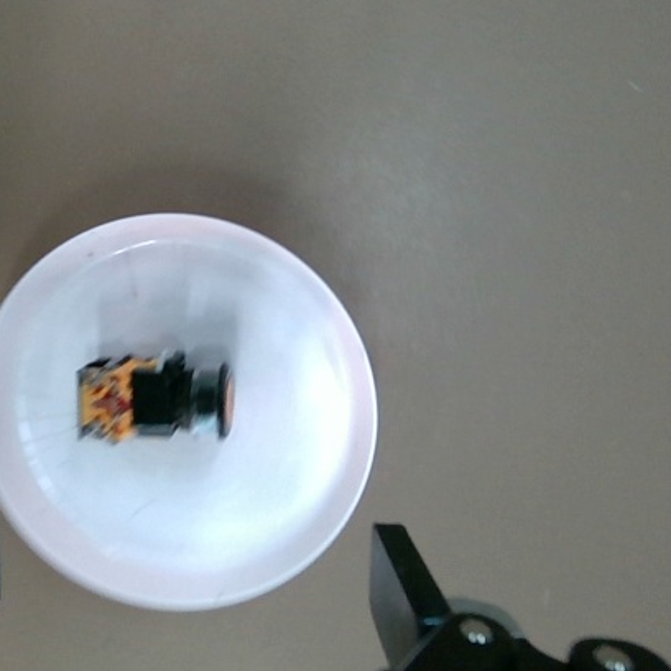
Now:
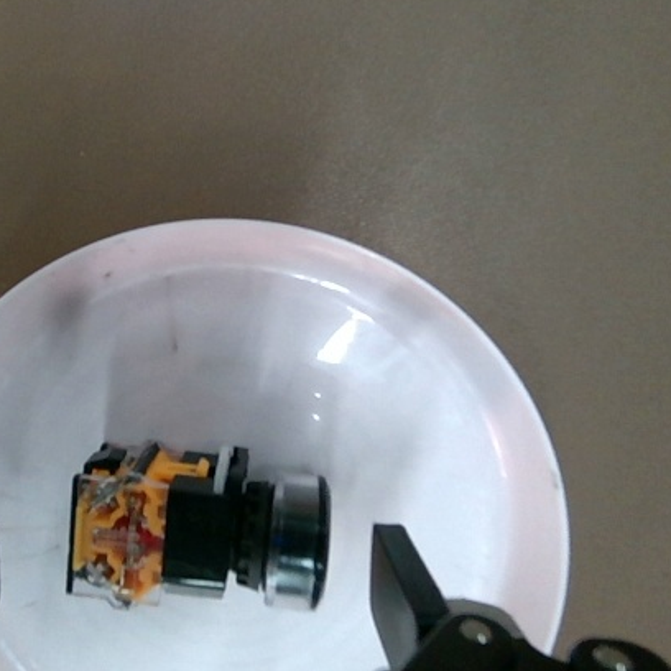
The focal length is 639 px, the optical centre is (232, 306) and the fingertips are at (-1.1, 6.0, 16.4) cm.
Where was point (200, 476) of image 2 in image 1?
[151, 366]
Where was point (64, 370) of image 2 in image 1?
[71, 314]
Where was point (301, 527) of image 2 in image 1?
[208, 391]
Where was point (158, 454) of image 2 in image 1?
[130, 360]
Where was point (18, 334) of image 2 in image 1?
[40, 295]
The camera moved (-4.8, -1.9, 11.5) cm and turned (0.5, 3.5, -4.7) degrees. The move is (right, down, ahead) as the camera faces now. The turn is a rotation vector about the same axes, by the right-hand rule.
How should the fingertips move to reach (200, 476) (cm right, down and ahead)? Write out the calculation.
In image 1: (151, 366)
Lens distortion: small
Corrected for the turn = (151, 366) rotated by (-0.5, -3.5, 4.7) degrees = (106, 364)
Disparity in y = 364 − 476 = -112 px
Pixels from centre = 364 − 306 = 58 px
Depth = (focal length × move down − pixels from centre × move ahead) ÷ disparity = (639 × (-1.9) − 58 × 11.5) ÷ (-112) = (-1214.1 − 667) ÷ (-112) = -1881.1 ÷ (-112) = 16.8 cm
Right of the camera = (x − centre x) × depth ÷ focal length = (200 − 232) × 16.8 ÷ 639 = -0.8 cm
Down from the camera = (y − centre y) × depth ÷ focal length = (476 − 306) × 16.8 ÷ 639 = 4.5 cm
From the fingertips = (right, down, depth) − fingertips = (-0.8, 4.5, 16.8) − (-1.1, 6.0, 16.4) = (0.3, -1.5, 0.4) cm
Between the fingers? maybe
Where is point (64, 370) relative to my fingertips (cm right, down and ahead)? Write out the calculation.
In image 1: (71, 314)
Lens distortion: small
Corrected for the turn = (71, 314) rotated by (-0.5, -3.5, 4.7) degrees = (28, 305)
Disparity in y = 305 − 370 = -65 px
Pixels from centre = 305 − 306 = -1 px
Depth = (focal length × move down − pixels from centre × move ahead) ÷ disparity = (639 × (-1.9) − (-1) × 11.5) ÷ (-65) = (-1214.1 − (-11.5)) ÷ (-65) = -1202.6 ÷ (-65) = 18.5 cm
Right of the camera = (x − centre x) × depth ÷ focal length = (64 − 232) × 18.5 ÷ 639 = -4.9 cm
Down from the camera = (y − centre y) × depth ÷ focal length = (370 − 306) × 18.5 ÷ 639 = 1.9 cm
From the fingertips = (right, down, depth) − fingertips = (-4.9, 1.9, 18.5) − (-1.1, 6.0, 16.4) = (-3.8, -4.1, 2.1) cm
Between the fingers? no
